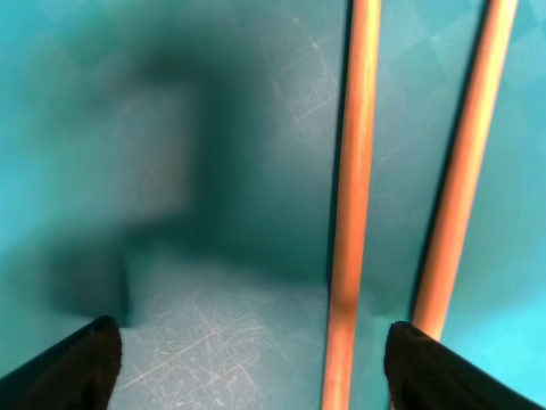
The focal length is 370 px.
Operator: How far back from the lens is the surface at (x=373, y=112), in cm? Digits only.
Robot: 9.7
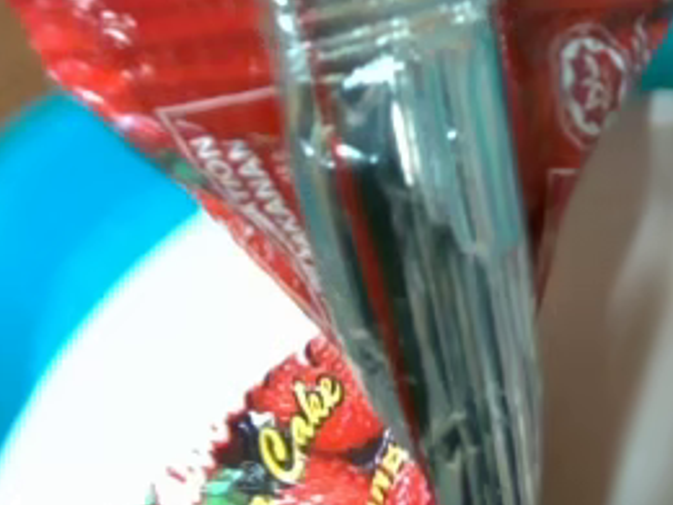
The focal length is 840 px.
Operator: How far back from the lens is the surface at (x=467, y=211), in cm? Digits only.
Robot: 6.4
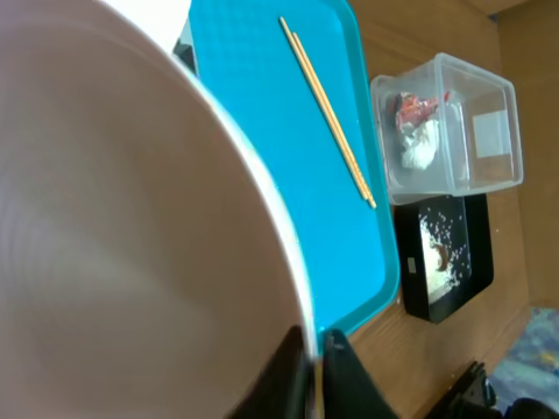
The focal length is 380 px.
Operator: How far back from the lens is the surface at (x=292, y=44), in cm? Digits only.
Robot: 42.8
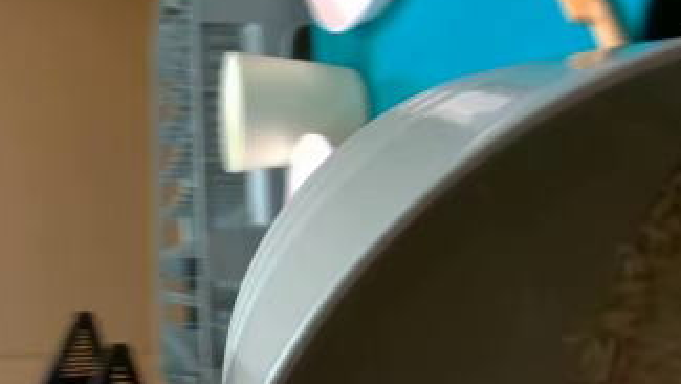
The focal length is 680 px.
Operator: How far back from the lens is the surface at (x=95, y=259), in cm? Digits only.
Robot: 103.1
